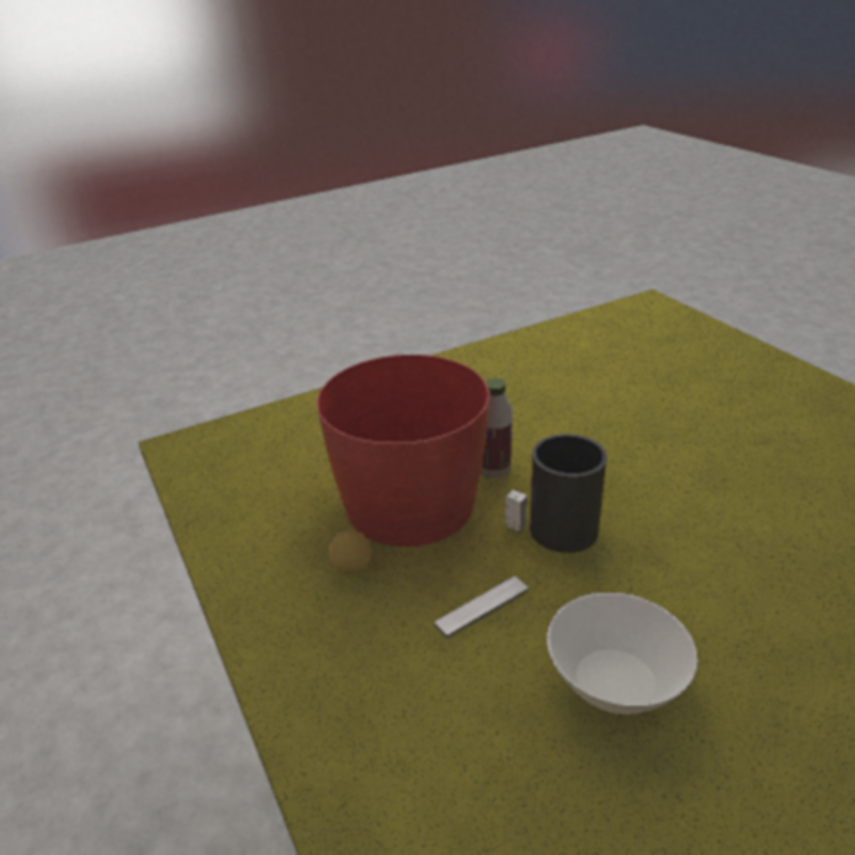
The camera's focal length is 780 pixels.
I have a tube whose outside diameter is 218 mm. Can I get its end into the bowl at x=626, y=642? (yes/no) no
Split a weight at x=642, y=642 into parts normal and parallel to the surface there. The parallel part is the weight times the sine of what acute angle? 55°
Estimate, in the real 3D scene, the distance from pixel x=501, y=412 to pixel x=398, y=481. 227 mm
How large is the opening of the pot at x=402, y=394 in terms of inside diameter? 229 mm
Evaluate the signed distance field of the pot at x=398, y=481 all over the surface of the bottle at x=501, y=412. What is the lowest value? 18 mm
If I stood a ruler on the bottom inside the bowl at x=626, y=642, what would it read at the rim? 57 mm
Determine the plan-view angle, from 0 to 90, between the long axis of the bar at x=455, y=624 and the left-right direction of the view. 36°
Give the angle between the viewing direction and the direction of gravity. 57°
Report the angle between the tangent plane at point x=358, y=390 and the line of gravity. 4°
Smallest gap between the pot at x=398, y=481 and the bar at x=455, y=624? 117 mm
